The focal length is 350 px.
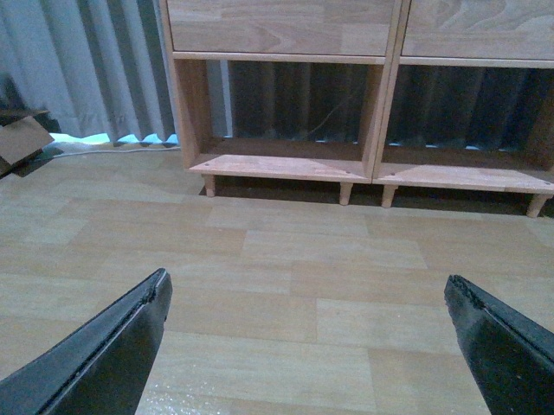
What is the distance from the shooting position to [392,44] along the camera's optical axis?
862mm

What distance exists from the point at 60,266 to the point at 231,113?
2.662 ft

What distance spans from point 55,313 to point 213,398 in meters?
0.408

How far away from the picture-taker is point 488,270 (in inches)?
34.46

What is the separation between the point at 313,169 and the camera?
114.8cm

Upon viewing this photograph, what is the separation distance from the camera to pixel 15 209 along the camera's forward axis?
42.36 inches

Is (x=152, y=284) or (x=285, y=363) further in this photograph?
(x=285, y=363)

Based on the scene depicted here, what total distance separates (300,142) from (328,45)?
49.7 cm

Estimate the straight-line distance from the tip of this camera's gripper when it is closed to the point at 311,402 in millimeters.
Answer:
581

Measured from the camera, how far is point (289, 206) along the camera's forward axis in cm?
112.5

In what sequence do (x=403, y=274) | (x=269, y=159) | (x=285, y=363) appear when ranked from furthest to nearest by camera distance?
1. (x=269, y=159)
2. (x=403, y=274)
3. (x=285, y=363)

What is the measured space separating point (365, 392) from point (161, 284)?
2.056 ft

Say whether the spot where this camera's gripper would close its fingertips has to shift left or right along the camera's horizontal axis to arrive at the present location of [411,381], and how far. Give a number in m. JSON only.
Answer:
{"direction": "right", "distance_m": 0.237}

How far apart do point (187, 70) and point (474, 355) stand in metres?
1.118

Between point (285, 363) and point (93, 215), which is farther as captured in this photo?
point (93, 215)

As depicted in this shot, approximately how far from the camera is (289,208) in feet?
3.657

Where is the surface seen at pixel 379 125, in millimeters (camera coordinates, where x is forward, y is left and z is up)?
(997, -298, 249)

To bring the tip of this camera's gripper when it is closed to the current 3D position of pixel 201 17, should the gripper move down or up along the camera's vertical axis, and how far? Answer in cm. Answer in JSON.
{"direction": "up", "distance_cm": 52.0}

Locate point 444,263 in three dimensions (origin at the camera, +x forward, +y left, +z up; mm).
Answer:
(899, -439, -135)

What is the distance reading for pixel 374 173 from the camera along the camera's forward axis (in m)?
1.086

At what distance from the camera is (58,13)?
1.277 m

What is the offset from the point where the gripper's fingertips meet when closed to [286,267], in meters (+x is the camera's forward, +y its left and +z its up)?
(0.774, -0.015, -0.120)

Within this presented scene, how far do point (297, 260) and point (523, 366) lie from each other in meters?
0.831

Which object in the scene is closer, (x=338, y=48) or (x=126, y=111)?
(x=338, y=48)

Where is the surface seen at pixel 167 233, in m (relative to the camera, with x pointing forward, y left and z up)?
(0.984, 0.311, -0.063)

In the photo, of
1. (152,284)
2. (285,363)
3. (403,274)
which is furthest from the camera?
(403,274)

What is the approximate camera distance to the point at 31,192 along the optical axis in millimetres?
1167
